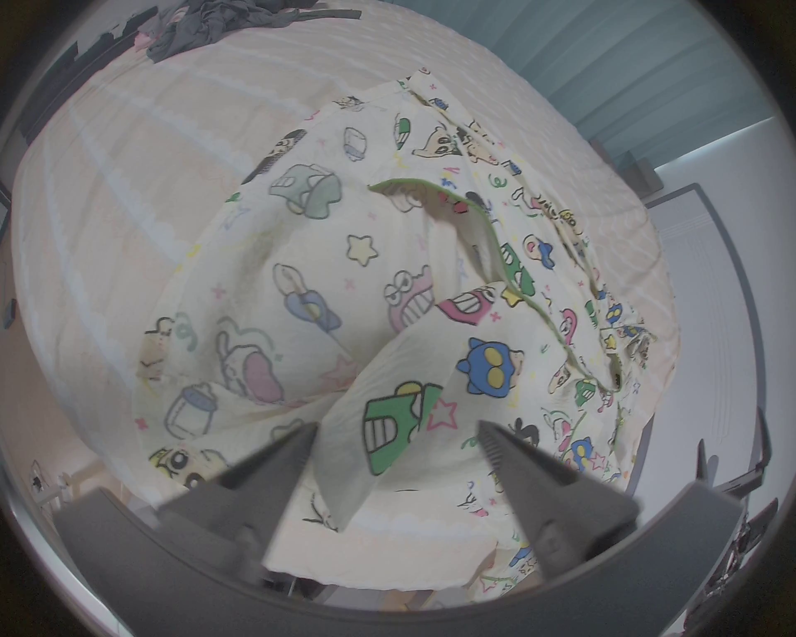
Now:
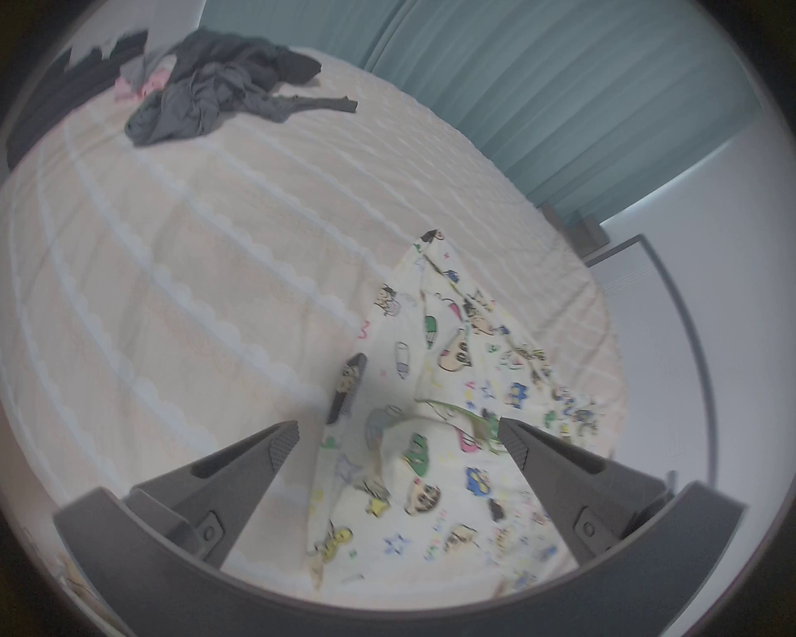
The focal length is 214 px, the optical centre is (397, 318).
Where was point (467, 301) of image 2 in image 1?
[460, 129]
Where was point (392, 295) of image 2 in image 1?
[357, 102]
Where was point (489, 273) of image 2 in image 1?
[502, 133]
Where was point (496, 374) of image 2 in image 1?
[504, 210]
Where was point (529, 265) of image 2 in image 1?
[562, 160]
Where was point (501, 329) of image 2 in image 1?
[510, 165]
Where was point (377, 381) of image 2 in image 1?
[314, 153]
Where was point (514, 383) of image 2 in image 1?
[533, 236]
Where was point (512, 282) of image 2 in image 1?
[535, 155]
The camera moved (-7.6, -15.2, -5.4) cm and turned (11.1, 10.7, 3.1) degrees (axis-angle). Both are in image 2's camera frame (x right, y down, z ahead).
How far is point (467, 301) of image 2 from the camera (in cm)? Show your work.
In image 1: (460, 129)
Lens distortion: too large to triangulate
Depth ≈ 28.8 cm
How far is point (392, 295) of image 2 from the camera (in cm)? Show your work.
In image 1: (357, 102)
Lens distortion: too large to triangulate
Depth ≈ 23.5 cm
